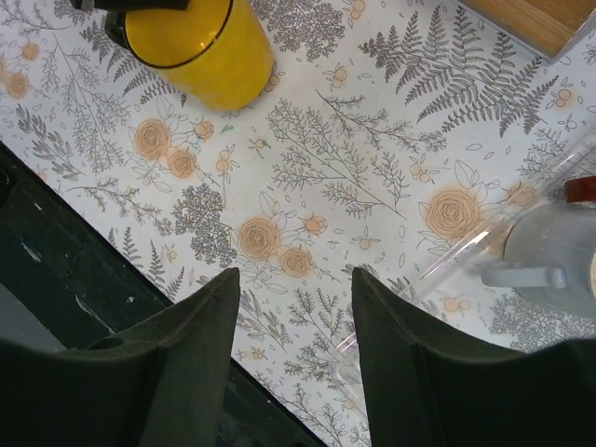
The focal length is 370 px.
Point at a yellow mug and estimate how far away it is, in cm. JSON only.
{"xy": [209, 48], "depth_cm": 23.6}
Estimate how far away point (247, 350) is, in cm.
35.1
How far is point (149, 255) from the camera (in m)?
0.368
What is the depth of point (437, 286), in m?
0.311
